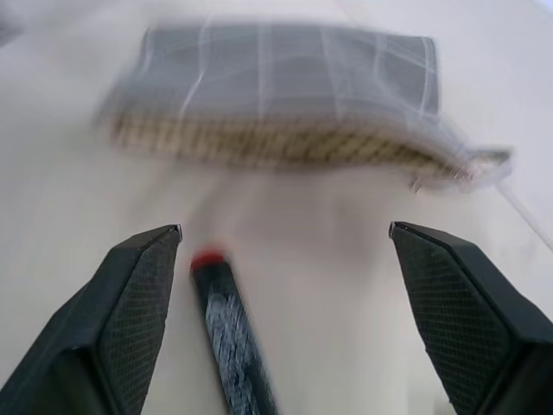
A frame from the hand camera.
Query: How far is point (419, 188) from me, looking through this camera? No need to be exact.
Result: 21 centimeters
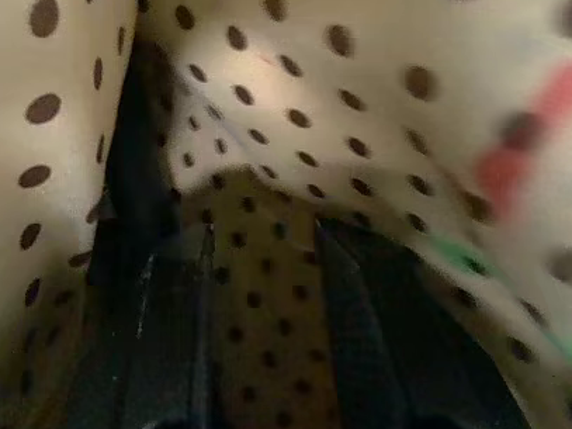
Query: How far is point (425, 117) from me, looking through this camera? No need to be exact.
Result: 7 centimeters
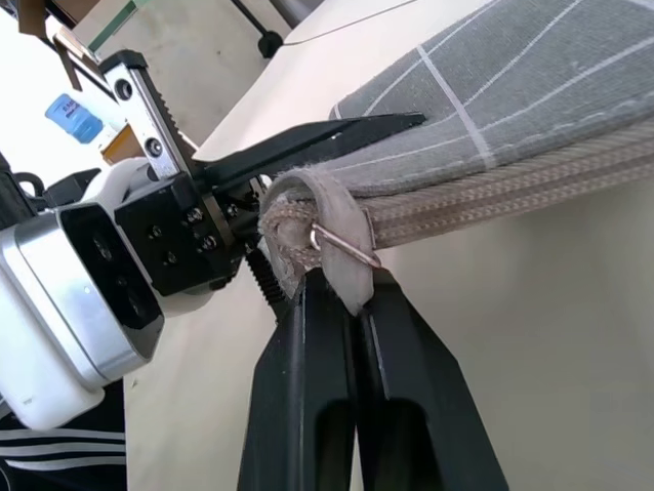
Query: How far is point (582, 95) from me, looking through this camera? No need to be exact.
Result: 8 centimeters
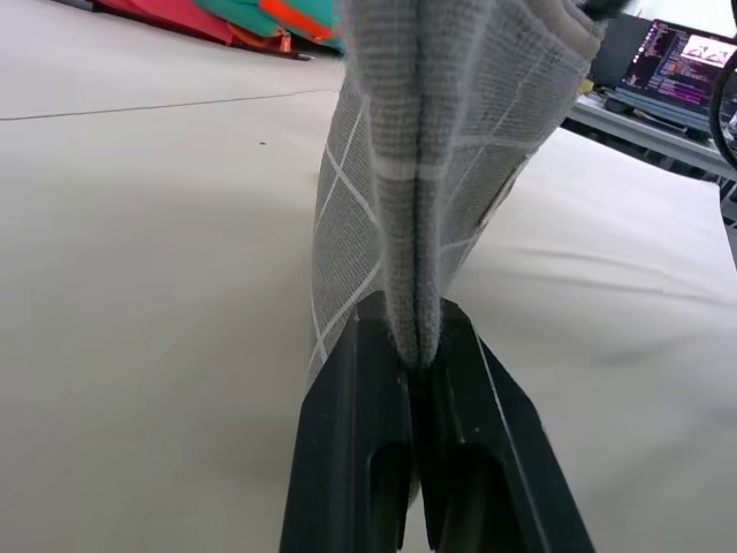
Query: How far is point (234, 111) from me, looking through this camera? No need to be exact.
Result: 34 centimeters
